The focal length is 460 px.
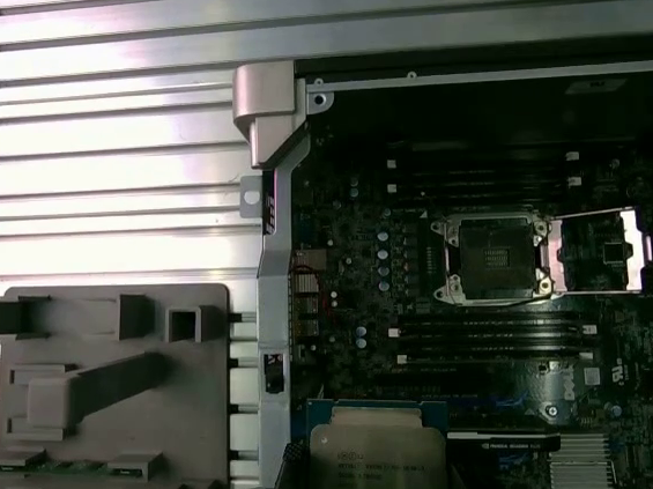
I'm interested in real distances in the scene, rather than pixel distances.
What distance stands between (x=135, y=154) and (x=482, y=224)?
0.32 meters

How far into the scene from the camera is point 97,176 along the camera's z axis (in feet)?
1.41

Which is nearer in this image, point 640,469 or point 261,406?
point 261,406

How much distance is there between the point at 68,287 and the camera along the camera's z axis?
41.2cm

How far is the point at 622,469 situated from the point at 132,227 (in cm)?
45.1

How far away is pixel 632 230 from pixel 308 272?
23.0 cm

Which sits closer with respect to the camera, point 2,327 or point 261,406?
point 261,406

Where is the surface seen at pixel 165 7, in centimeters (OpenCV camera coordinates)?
(-15.7, -23.2, 44.2)

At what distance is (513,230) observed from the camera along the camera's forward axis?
371 mm

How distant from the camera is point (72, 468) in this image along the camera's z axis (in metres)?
0.37

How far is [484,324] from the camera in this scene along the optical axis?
1.193 feet

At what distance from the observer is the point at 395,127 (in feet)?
1.04

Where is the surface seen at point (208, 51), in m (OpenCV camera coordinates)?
(-0.112, -0.184, 0.433)

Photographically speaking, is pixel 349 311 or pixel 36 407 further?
pixel 349 311

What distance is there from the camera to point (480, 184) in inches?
14.78

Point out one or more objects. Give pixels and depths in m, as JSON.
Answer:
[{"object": "retention plate", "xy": [601, 251], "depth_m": 0.361}, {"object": "cpu", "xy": [379, 462], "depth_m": 0.135}]

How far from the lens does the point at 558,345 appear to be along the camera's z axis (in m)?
0.36

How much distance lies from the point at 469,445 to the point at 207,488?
0.716 ft
